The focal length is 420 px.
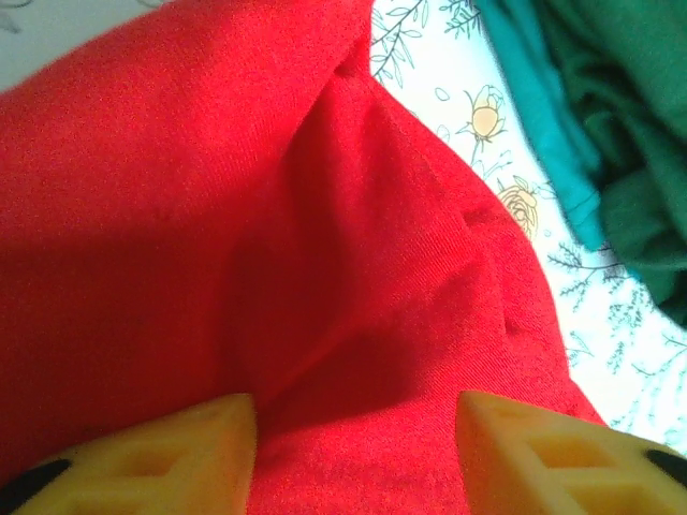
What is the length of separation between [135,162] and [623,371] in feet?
0.74

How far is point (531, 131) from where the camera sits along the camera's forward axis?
0.15 metres

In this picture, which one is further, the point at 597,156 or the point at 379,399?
the point at 597,156

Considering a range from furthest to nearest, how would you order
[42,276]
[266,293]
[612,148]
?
[612,148] > [266,293] > [42,276]

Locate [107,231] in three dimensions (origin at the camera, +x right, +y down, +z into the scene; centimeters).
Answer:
(-4.1, -0.5, 7.2)

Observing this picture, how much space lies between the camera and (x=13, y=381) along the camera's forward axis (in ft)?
0.22

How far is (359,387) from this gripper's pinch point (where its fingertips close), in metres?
0.005

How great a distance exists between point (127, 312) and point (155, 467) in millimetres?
27

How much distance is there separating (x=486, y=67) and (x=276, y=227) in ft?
0.32

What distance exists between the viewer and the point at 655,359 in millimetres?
217

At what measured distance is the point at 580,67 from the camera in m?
0.14

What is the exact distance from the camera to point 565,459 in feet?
0.23

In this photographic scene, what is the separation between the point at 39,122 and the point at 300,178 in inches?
1.92

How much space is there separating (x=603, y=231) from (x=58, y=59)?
0.628ft

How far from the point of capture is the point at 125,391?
78mm

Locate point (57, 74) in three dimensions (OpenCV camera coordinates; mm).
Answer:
(-49, -31, 70)

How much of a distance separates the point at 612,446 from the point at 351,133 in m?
0.08

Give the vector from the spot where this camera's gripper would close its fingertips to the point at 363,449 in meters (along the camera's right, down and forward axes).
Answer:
(0.002, 0.010, 0.002)

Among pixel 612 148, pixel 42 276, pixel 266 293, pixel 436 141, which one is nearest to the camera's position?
pixel 42 276

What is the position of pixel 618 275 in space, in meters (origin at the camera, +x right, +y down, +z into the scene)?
(0.127, 0.008, 0.194)

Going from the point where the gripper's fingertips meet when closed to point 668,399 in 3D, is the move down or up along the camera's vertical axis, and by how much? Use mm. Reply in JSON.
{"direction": "down", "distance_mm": 44}

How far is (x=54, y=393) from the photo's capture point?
71 millimetres

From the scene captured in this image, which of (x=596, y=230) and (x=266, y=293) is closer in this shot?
(x=266, y=293)

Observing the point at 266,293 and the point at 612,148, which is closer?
the point at 266,293

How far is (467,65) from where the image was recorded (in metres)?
0.14

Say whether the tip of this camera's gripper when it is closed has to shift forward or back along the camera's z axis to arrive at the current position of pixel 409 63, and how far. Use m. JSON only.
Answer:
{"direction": "forward", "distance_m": 0.031}

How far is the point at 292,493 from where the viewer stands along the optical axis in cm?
9.1
